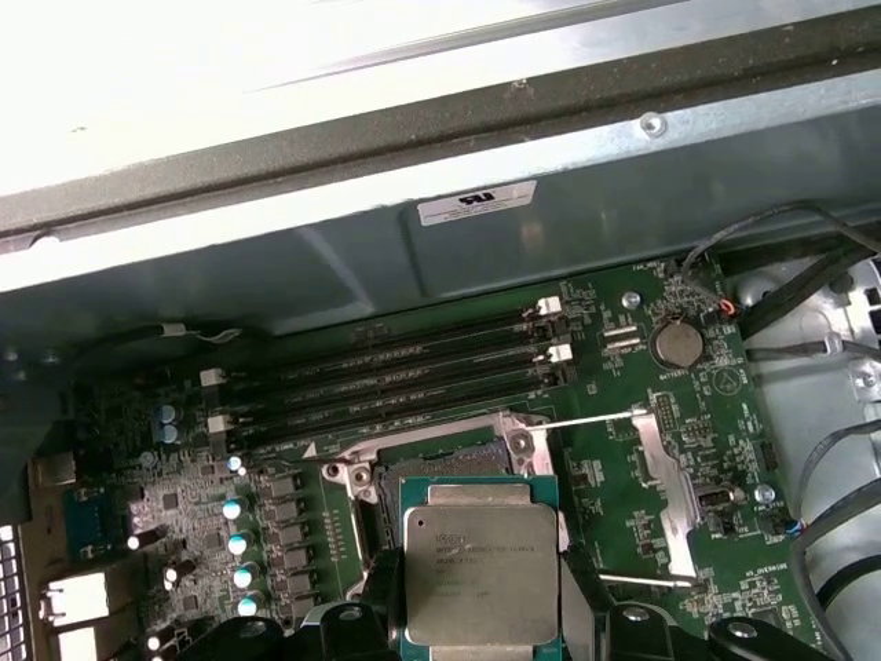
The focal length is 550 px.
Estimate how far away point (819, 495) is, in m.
0.24
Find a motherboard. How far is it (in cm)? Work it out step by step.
Location: (249, 464)
Edges: (77, 440), (773, 453)
Size in pixels = sqrt((773 - 77)**2 + (453 - 440)**2) = 696 px
Real size ~ 30.4 cm
Depth = focal length * real size / size in pixels = 550 * 30.4 / 696 = 24.0 cm
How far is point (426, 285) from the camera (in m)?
0.22
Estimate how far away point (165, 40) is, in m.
0.30
